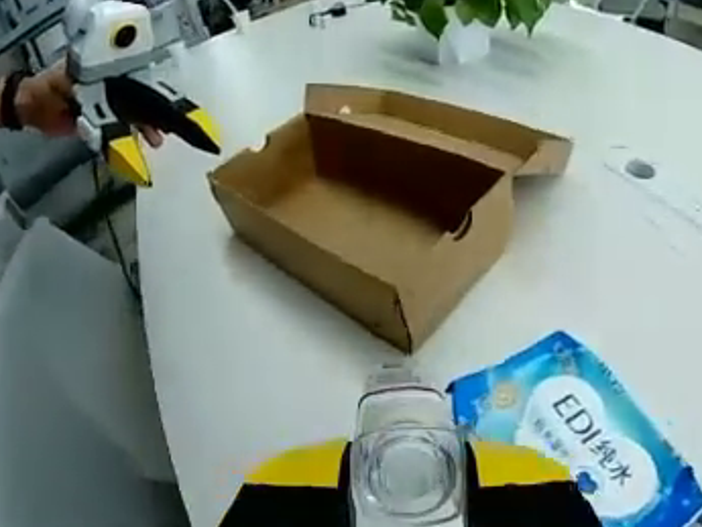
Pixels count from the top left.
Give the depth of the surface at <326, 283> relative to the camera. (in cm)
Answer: Around 38.4 cm.
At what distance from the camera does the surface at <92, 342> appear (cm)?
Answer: Around 40.1 cm.
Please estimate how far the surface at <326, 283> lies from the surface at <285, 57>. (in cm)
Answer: Around 86.7 cm.
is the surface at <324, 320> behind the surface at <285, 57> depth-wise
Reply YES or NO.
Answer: NO.
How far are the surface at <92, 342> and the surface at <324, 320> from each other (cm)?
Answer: Around 26.0 cm.
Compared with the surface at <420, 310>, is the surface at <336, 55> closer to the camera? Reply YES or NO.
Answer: NO.
